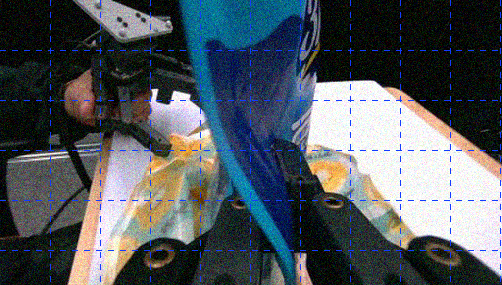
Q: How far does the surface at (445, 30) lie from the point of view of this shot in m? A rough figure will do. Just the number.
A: 1.12
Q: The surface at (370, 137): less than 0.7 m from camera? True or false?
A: true
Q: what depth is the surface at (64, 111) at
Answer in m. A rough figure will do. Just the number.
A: 0.29
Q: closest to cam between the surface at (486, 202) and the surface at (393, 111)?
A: surface at (486, 202)
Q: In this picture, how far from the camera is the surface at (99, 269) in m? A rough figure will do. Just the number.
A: 0.23
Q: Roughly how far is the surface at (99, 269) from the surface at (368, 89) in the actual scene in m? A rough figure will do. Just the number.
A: 0.51
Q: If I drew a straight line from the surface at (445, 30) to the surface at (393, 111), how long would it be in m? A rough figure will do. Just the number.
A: 0.99
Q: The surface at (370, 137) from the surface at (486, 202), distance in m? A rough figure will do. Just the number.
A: 0.16
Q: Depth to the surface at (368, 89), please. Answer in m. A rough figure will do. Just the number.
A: 0.51
